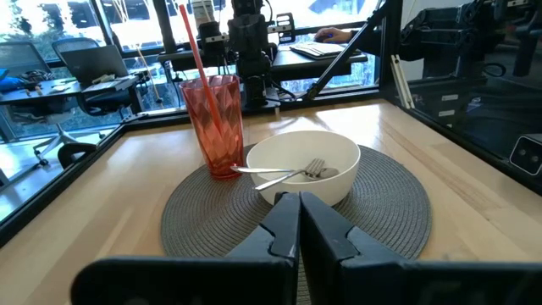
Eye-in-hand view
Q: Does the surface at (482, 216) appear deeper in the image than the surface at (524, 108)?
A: no
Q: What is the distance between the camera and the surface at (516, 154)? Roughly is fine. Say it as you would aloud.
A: fifteen inches
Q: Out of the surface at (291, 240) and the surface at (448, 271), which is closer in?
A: the surface at (448, 271)
